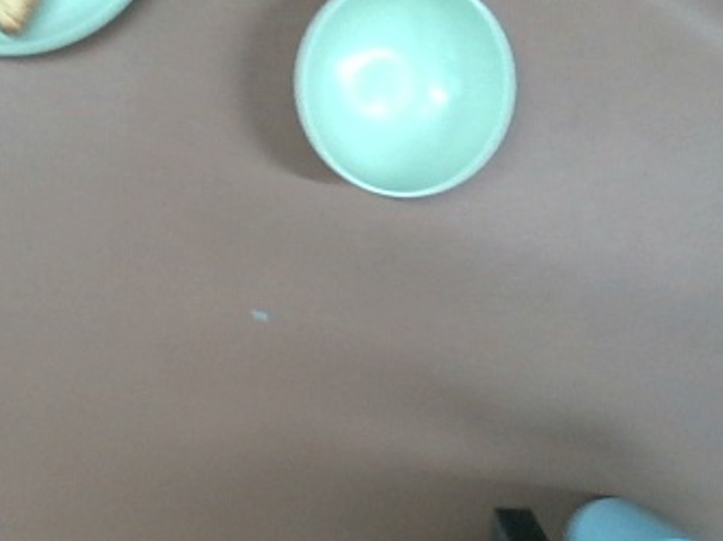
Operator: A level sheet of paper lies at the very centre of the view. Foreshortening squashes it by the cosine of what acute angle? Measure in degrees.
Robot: 17 deg
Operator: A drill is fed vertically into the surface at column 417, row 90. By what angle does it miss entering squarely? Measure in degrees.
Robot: 10 deg
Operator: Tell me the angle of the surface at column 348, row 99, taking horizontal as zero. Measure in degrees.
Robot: 12 deg
